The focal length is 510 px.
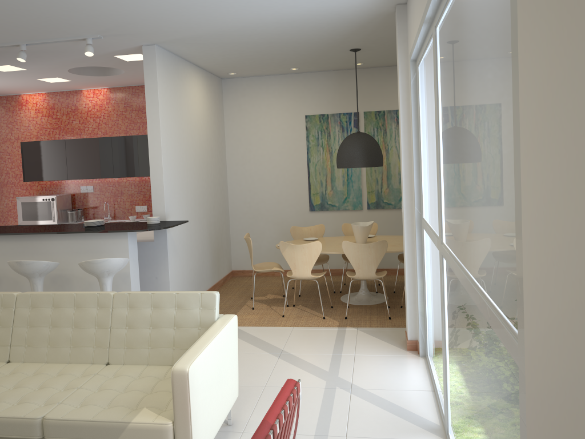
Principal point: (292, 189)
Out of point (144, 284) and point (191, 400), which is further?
point (144, 284)

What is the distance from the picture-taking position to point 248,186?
26.6 ft

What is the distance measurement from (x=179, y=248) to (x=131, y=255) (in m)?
0.95

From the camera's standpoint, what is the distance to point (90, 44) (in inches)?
206

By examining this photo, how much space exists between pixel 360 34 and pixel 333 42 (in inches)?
16.7

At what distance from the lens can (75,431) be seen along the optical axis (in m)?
2.81

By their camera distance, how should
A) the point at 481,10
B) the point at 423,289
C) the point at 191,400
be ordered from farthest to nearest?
1. the point at 423,289
2. the point at 191,400
3. the point at 481,10

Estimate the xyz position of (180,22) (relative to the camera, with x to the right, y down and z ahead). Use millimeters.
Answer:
(-1070, -1600, 4847)

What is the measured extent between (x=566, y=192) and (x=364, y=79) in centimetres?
706

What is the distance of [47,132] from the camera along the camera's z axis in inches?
340

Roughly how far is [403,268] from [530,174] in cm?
692

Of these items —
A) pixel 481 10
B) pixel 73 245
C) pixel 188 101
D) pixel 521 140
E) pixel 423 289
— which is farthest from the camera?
pixel 188 101

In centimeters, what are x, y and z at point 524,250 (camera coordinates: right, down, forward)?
(54, 14, 117)

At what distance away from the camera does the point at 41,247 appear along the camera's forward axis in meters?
5.31

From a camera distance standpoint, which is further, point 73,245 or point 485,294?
point 73,245

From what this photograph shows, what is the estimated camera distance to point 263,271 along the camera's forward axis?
6.37 m

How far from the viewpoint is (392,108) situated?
25.2 feet

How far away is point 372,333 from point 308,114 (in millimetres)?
3797

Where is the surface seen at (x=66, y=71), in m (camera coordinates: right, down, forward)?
(-3.09, -1.62, 6.92)

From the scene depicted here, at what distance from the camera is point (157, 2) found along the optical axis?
4.21 metres

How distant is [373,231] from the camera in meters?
7.19

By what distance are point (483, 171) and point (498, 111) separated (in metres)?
0.33
